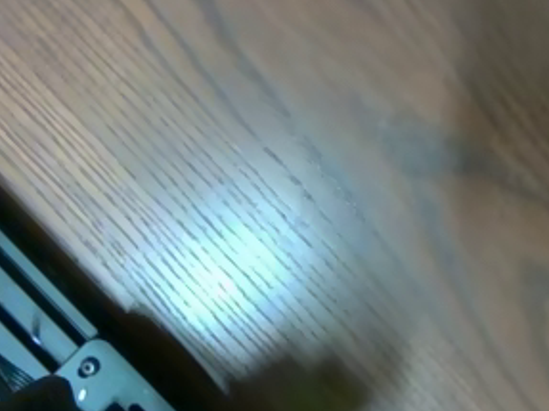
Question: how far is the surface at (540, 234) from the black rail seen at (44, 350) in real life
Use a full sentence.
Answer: In the real scene, the black rail seen at (44, 350) and the surface at (540, 234) are separated by 25.6 cm, point to point.

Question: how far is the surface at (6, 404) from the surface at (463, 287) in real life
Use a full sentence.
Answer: In the real scene, the surface at (463, 287) and the surface at (6, 404) are separated by 25.8 cm, point to point.

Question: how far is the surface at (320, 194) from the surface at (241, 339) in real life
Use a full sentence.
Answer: In the real scene, the surface at (241, 339) and the surface at (320, 194) are separated by 8.8 cm, point to point.

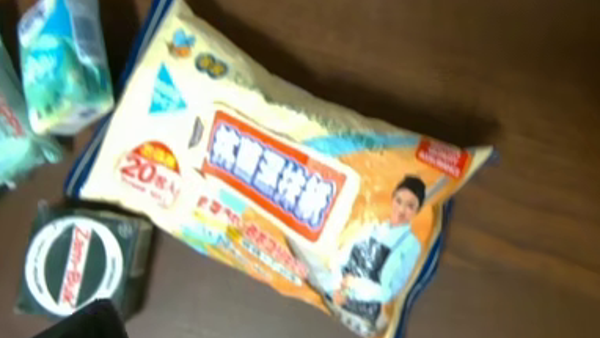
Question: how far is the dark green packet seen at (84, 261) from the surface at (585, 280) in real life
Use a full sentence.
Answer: In the real scene, the surface at (585, 280) and the dark green packet seen at (84, 261) are separated by 29.8 cm, point to point.

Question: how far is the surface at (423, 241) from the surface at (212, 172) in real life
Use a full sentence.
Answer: In the real scene, the surface at (212, 172) and the surface at (423, 241) are separated by 12.5 cm, point to point.

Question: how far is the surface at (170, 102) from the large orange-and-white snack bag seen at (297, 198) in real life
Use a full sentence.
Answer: In the real scene, the large orange-and-white snack bag seen at (297, 198) and the surface at (170, 102) are separated by 9.2 cm, point to point.

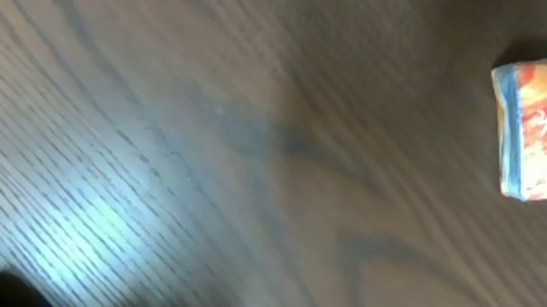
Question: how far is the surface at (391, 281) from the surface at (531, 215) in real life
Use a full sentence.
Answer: In the real scene, the surface at (531, 215) and the surface at (391, 281) are separated by 8.9 cm, point to point.

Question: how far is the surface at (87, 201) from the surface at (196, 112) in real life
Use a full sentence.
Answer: In the real scene, the surface at (196, 112) and the surface at (87, 201) are separated by 8.3 cm, point to point.

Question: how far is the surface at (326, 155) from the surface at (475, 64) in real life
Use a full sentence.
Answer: In the real scene, the surface at (475, 64) and the surface at (326, 155) are separated by 9.9 cm, point to point.

